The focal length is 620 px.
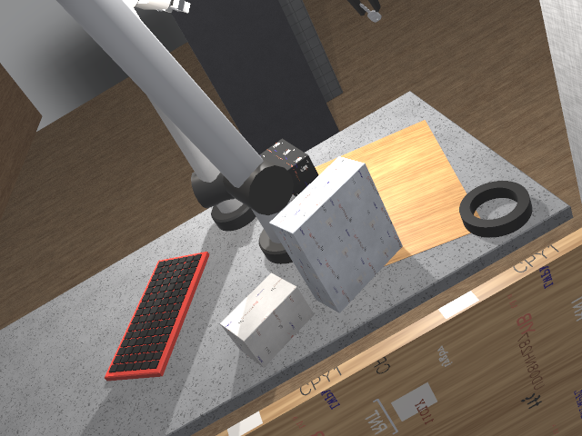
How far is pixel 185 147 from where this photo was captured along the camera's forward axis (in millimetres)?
1237

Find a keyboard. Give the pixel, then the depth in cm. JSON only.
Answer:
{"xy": [157, 319], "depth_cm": 119.6}

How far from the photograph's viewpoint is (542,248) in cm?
212.6

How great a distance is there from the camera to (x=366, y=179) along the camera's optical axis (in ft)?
3.231

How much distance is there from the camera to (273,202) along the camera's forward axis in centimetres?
110.2

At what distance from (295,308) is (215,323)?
0.195 meters

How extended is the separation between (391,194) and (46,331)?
0.811 metres

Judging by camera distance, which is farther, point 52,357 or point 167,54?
point 52,357

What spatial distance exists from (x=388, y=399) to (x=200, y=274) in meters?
0.634

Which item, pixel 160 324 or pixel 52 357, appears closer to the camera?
pixel 160 324

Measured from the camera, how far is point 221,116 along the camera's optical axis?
3.351ft

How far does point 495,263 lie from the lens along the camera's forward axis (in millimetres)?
2162

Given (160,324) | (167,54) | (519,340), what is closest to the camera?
(519,340)

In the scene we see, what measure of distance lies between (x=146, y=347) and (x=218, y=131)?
43.5 cm

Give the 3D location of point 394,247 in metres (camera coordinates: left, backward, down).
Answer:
(-0.176, -1.070, 0.050)

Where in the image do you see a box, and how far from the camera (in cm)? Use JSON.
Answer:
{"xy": [267, 319], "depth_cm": 99.0}

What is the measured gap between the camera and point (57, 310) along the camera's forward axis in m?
1.406

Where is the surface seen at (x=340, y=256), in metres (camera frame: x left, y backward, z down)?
(-0.079, -0.995, 0.062)

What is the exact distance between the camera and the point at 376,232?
1.033 m
